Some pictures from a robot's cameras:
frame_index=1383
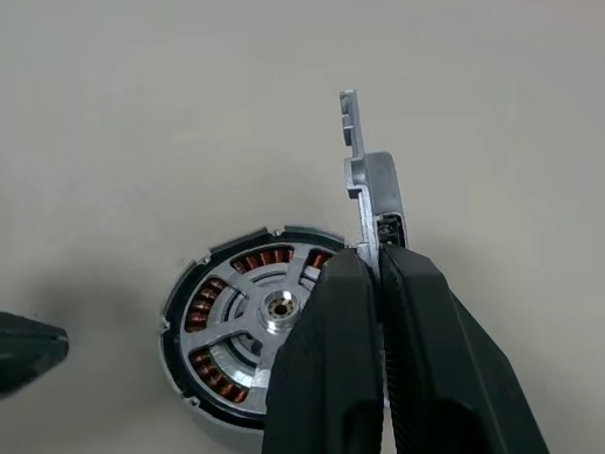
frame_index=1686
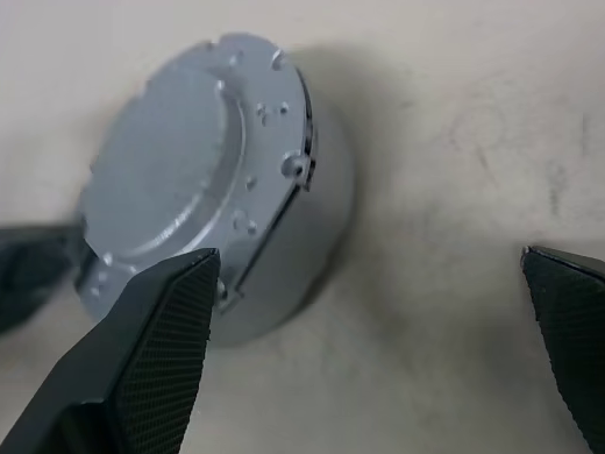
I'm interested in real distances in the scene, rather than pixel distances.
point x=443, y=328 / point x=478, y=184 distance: 36 mm
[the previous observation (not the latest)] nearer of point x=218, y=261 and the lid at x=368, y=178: The lid at x=368, y=178
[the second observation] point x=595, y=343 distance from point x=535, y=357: 20 mm
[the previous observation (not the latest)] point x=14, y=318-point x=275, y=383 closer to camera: Point x=275, y=383
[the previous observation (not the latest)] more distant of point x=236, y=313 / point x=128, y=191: Point x=128, y=191
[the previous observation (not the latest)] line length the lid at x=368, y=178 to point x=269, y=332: 82 mm
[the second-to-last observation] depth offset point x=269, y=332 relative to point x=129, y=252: -67 mm
